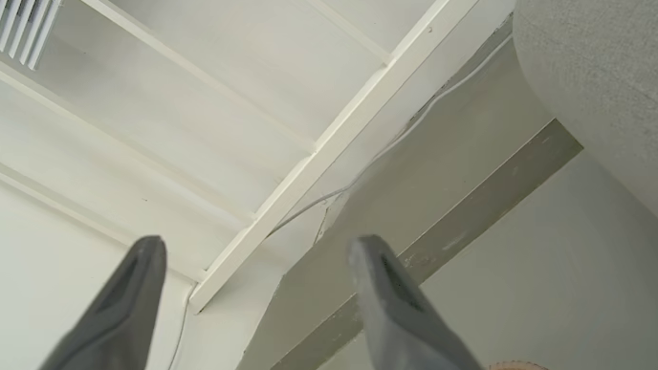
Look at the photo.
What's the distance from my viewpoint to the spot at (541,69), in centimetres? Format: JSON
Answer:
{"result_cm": 42.1}
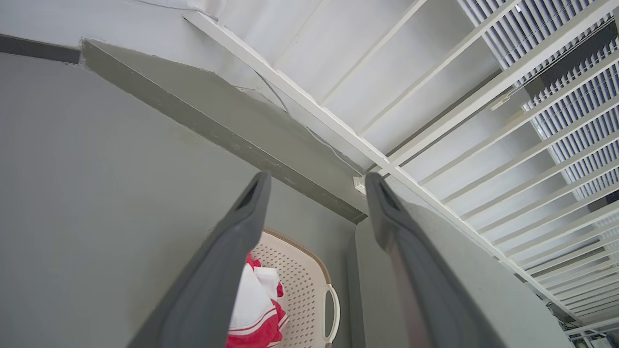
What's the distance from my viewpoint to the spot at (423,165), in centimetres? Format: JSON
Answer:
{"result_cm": 118.7}
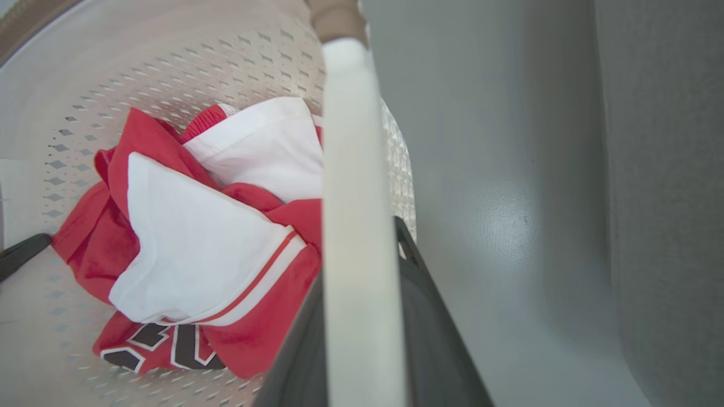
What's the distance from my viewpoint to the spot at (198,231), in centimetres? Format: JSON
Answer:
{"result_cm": 16.5}
